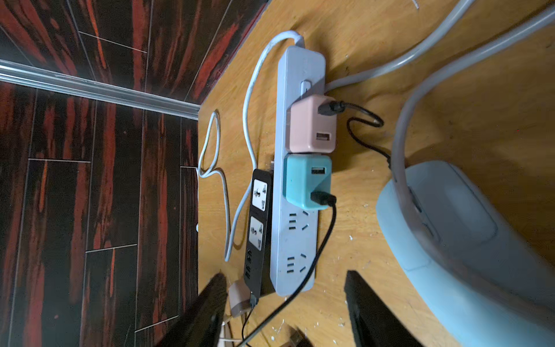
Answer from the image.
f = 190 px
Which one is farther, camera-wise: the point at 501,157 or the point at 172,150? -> point at 172,150
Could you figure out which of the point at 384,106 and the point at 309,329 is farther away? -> point at 309,329
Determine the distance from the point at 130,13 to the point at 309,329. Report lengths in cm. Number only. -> 55
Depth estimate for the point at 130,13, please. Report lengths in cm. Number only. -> 35
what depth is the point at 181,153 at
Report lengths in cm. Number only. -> 70
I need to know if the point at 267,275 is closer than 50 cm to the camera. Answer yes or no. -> yes
